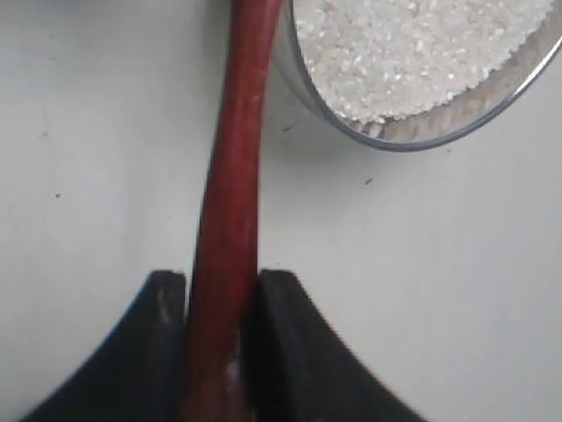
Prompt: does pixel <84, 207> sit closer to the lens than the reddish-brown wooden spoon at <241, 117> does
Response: No.

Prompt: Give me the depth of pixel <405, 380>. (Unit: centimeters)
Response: 44.3 cm.

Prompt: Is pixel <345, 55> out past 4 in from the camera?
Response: Yes.

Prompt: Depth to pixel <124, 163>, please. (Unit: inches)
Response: 9.4 in.

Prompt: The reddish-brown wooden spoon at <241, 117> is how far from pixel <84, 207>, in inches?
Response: 5.9 in.

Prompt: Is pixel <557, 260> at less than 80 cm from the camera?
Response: Yes.

